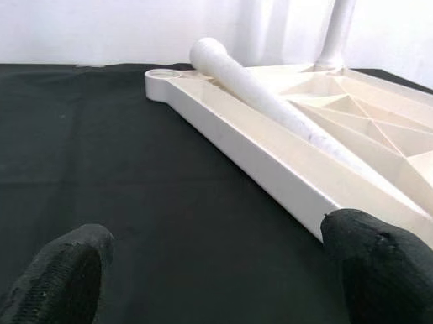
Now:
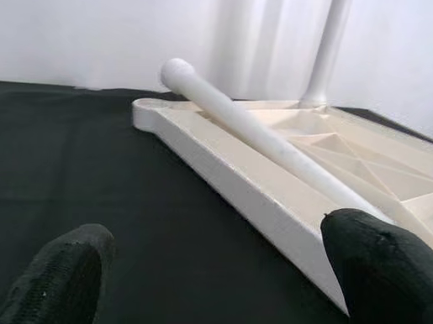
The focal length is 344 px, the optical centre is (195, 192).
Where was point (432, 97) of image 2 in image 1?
out of view
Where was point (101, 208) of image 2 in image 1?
[117, 177]
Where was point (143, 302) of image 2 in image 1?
[156, 260]
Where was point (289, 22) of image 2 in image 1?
out of view
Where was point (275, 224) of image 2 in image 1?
[280, 186]
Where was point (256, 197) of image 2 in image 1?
[262, 161]
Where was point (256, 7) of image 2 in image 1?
out of view
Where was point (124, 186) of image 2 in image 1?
[139, 156]
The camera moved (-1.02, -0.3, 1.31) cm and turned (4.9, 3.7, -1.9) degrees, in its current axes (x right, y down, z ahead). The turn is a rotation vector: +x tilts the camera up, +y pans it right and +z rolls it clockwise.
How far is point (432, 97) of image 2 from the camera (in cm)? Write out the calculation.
Match in image 1: out of view, so can't triangulate
Depth by eye ~ 84.0 cm
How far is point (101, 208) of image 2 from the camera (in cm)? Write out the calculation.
Match in image 1: (117, 177)
Lens distortion: small
With the camera's turn undone = (117, 177) rotated by (-4.9, -3.7, 1.9) degrees = (93, 203)
Parallax in x = 93 - 101 = -8 px, too small to triangulate
Depth by eye ~ 27.7 cm
